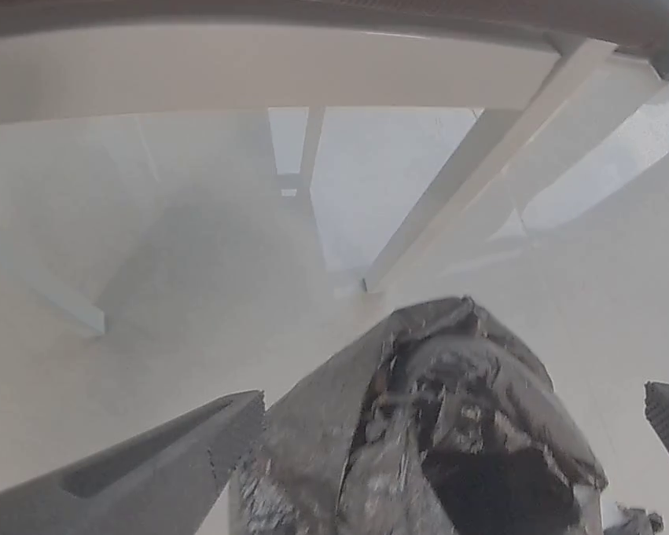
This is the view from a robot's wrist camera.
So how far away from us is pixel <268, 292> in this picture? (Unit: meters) 0.499 m
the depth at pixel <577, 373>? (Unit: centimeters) 53.0 cm
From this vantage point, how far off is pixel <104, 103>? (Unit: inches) 5.4 in
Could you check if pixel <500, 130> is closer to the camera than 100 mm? No
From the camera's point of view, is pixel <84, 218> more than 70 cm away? No
